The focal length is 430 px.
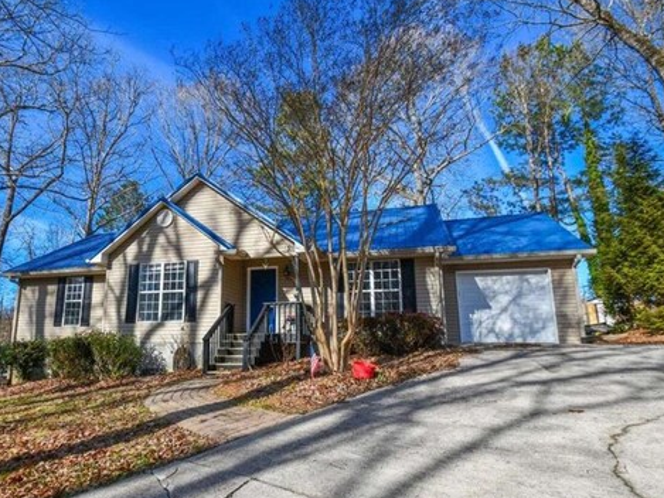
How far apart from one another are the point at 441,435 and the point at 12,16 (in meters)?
5.70

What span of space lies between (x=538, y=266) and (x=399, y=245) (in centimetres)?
396

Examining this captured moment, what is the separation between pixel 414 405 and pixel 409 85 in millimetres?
5287

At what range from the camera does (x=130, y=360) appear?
420 inches

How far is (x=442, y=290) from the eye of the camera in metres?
12.3

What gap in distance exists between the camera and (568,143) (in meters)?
23.9

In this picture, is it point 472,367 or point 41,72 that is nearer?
point 41,72

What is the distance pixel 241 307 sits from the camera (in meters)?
12.7

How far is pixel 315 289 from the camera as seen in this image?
7.87 meters

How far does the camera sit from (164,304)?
1188 cm

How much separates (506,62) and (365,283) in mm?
6698

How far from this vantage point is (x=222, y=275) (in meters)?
11.7

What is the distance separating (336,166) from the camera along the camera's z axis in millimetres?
8039

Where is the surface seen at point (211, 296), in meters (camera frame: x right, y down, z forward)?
(-3.39, 1.33, 11.64)

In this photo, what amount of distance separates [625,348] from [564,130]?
17.7m

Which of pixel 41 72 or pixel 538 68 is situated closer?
pixel 41 72

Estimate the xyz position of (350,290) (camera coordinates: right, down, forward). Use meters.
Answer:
(0.32, 0.80, 8.16)

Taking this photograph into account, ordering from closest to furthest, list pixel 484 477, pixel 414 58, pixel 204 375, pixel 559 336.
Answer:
pixel 484 477, pixel 414 58, pixel 204 375, pixel 559 336

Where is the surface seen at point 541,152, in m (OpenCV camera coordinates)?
(11.19, -5.22, 24.31)

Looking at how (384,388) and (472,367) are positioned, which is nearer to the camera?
(384,388)

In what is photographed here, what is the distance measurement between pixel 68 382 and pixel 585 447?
36.3ft

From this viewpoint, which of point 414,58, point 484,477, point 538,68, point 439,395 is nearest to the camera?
point 484,477

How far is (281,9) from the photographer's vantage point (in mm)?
7858
